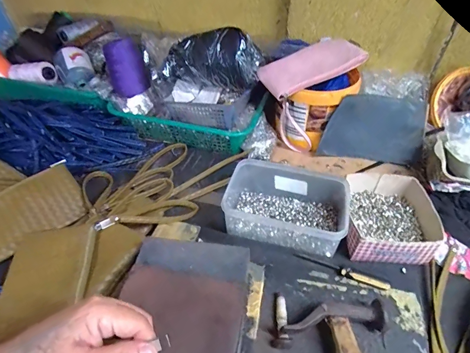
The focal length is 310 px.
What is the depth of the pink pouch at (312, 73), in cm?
63.5
